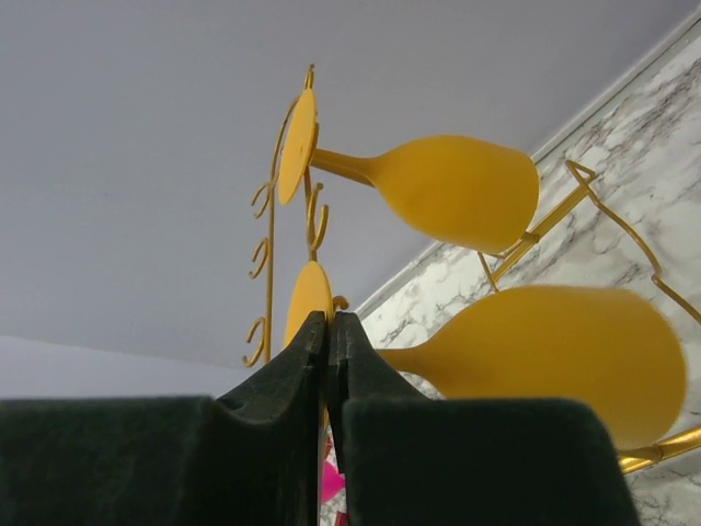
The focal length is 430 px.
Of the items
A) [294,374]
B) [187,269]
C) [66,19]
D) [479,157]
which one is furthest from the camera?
[187,269]

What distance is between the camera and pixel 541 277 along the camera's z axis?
0.505m

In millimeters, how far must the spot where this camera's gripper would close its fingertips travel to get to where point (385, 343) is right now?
641

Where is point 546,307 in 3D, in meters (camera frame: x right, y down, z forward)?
(0.080, 0.018, 0.178)

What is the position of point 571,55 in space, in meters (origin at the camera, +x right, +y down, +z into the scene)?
(0.241, -0.231, 0.471)

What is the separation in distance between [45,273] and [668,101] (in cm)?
96.2

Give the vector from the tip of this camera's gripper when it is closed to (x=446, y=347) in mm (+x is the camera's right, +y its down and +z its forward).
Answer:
(46, 16, 31)

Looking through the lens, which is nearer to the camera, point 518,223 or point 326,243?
point 518,223

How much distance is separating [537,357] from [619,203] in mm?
354

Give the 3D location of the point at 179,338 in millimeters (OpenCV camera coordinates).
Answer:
(-408, 172, 1010)

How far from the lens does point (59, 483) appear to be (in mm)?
30

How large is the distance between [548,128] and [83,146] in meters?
0.599

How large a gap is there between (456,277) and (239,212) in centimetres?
34.5

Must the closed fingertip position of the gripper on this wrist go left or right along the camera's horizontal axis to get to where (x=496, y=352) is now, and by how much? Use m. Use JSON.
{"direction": "right", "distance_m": 0.065}

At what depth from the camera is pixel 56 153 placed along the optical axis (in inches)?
22.01

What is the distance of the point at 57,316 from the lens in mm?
907

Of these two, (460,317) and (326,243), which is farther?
(326,243)

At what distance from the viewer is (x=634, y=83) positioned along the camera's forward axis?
1.524ft

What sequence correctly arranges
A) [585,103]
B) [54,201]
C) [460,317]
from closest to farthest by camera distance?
[460,317] < [585,103] < [54,201]

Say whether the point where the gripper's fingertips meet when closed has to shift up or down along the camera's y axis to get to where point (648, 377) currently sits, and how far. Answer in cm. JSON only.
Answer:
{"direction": "down", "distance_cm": 2.7}

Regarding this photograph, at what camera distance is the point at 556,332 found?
0.563ft

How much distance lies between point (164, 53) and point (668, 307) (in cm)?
55.3

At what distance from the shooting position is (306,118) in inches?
10.34

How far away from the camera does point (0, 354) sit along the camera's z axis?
0.938 meters

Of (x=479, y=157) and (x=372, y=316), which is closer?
(x=479, y=157)

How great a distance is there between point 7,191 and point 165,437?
761 mm

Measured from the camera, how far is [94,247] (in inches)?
28.40
